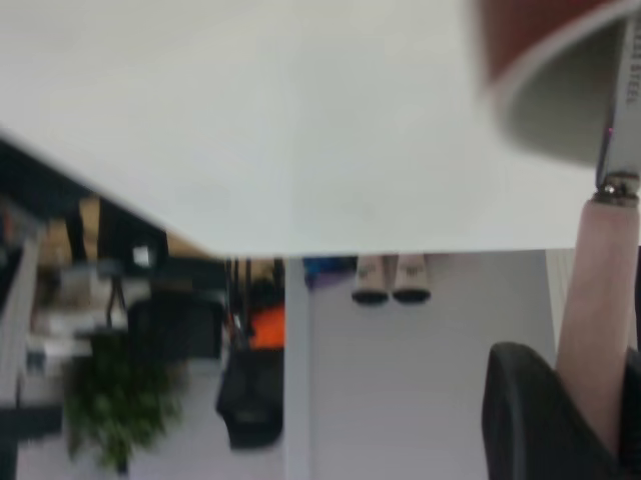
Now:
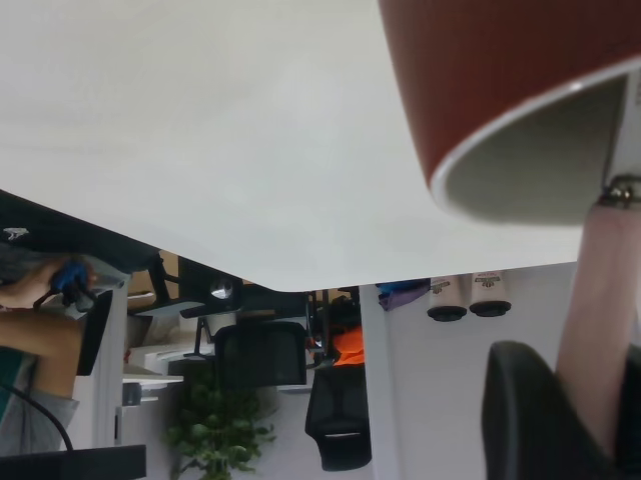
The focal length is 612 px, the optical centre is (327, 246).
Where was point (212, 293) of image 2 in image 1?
[135, 261]
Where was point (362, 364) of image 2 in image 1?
[280, 344]
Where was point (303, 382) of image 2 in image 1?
[218, 360]
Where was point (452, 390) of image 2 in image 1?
[367, 373]
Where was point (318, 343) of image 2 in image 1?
[237, 321]
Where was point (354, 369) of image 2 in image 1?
[269, 350]
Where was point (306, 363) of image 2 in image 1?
[222, 341]
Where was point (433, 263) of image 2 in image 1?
[373, 235]
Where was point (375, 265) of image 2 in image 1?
[315, 231]
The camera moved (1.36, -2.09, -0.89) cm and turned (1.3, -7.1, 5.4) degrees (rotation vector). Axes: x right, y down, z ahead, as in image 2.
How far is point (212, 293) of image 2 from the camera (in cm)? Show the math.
Same point in image 1: (135, 261)
Lens distortion: small
Corrected for the turn = (135, 261) rotated by (-1.3, 7.1, -5.4) degrees = (218, 288)
Parallax in x = 218 - 212 = 6 px, too small to triangulate
Depth: about 137.8 cm
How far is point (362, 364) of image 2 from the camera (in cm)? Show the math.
Same point in image 1: (280, 344)
Lens distortion: small
Corrected for the turn = (280, 344) rotated by (-1.3, 7.1, -5.4) degrees = (366, 359)
Parallax in y = 359 - 364 = -5 px, too small to triangulate
Depth: about 295.9 cm
